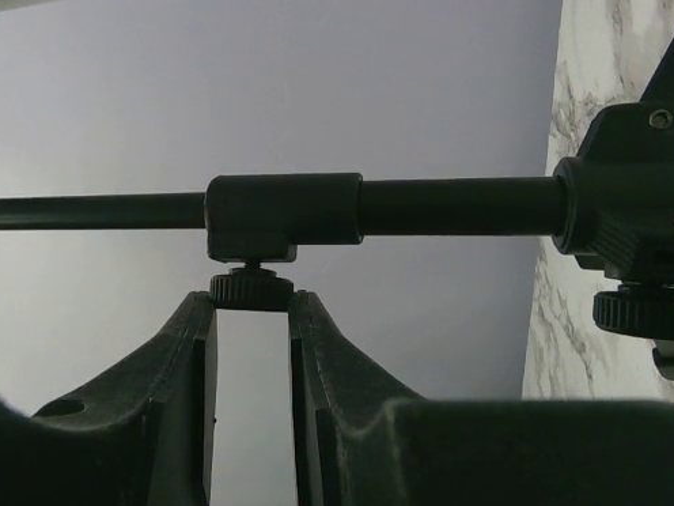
If you measured the knob seen at (253, 289) with a tape, what would you get along its longest side? Round it.
About 2 cm.

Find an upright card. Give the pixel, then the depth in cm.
I can't see the upright card here.

